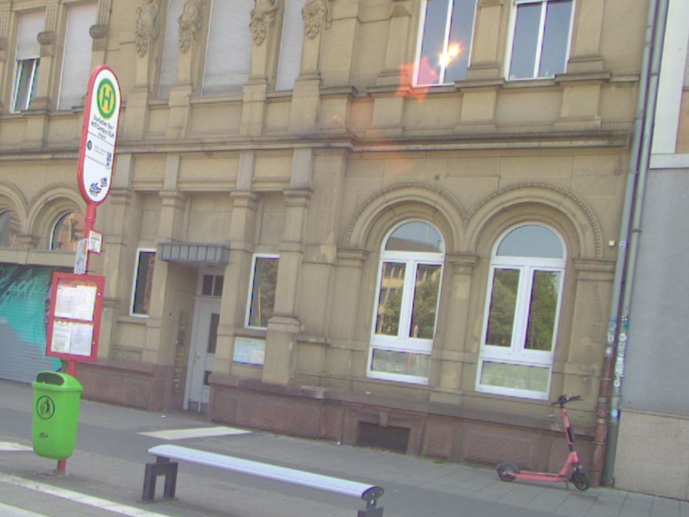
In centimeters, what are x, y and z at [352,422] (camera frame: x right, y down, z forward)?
(14, 257, 1317)

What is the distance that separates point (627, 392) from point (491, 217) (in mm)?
3128

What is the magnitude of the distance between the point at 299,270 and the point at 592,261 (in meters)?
4.35

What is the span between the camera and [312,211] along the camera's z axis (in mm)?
13793

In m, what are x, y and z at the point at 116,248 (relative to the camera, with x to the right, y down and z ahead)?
(-4.30, -0.24, 14.87)

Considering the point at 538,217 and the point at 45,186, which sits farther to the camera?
the point at 45,186

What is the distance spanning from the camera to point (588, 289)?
12.5 metres

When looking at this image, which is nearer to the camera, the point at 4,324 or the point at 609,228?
the point at 609,228

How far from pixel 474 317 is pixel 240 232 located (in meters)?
4.13

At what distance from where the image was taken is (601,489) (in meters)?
11.7

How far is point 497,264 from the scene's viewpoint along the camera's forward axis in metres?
13.4

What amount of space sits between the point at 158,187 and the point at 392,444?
624 cm

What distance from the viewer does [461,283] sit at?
43.0 ft

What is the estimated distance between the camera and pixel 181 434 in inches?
456

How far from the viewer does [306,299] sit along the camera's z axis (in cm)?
1362

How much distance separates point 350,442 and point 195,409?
3576mm

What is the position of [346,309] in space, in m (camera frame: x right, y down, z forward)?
(0.01, 0.82, 13.64)

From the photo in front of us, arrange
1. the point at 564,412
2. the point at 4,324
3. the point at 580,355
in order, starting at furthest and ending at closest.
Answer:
the point at 4,324 > the point at 580,355 > the point at 564,412

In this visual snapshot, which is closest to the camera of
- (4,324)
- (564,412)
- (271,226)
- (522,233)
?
(564,412)

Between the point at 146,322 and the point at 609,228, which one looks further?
the point at 146,322

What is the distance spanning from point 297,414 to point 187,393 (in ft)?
10.1

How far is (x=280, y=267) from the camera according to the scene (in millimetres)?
13639

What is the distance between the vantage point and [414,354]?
1359 centimetres
